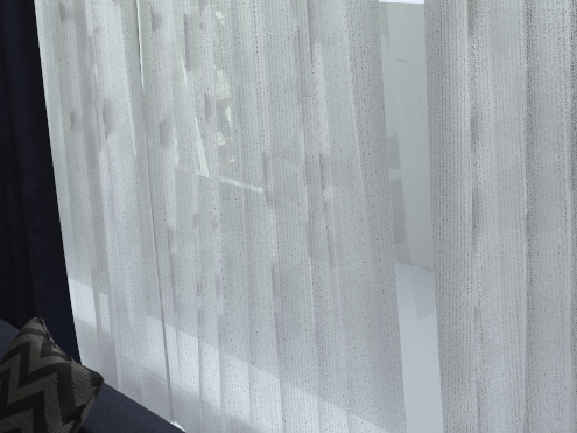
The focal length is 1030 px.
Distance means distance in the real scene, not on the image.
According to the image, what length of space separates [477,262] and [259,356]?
1064 millimetres

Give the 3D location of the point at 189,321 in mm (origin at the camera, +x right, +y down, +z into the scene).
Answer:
(-316, 328, 3400)

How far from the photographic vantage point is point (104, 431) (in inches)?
102

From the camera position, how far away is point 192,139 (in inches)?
123

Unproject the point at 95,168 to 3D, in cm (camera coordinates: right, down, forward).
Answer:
(-69, -17, 370)

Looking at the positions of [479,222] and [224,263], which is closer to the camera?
[479,222]

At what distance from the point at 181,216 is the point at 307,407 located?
703mm

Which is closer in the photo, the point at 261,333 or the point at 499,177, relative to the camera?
the point at 499,177

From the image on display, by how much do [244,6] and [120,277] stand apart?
1.28 metres

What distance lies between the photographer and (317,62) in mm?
2561

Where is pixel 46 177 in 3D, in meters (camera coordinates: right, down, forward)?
(-0.91, -0.14, 3.89)

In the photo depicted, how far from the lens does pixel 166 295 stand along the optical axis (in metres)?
3.49

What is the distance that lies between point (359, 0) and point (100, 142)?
1.42 meters

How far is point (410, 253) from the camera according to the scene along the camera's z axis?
269 cm

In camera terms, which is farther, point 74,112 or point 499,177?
point 74,112

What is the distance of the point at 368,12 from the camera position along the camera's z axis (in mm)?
2435

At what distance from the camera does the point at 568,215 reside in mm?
2124

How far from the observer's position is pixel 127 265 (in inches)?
141

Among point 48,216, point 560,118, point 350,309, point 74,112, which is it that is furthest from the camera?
point 48,216

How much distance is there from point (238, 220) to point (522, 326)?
1060mm

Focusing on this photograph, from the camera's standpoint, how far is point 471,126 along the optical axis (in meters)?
2.13

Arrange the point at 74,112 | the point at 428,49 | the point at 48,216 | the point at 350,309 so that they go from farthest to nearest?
the point at 48,216 → the point at 74,112 → the point at 350,309 → the point at 428,49

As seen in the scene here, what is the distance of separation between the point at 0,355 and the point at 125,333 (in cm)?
76
